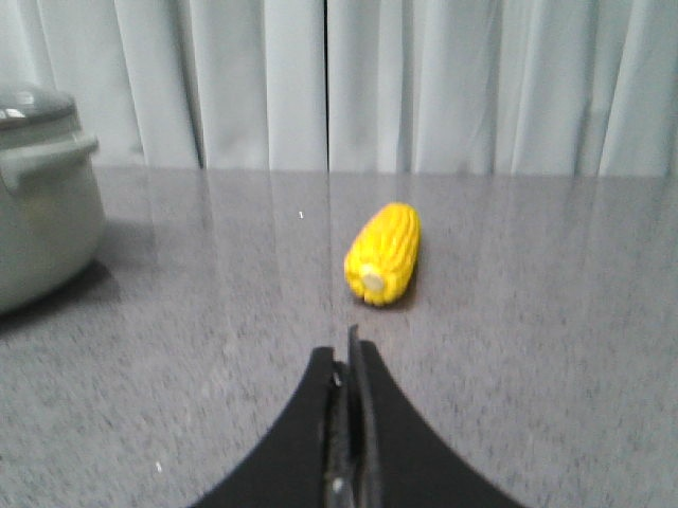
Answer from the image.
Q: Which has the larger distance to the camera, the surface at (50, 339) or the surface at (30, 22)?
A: the surface at (30, 22)
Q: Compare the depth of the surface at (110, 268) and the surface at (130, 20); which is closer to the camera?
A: the surface at (110, 268)
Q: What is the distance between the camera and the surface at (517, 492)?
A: ~24.1 cm
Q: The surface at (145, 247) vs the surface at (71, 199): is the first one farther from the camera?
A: yep
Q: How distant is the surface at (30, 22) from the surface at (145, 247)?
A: ~45.2 cm
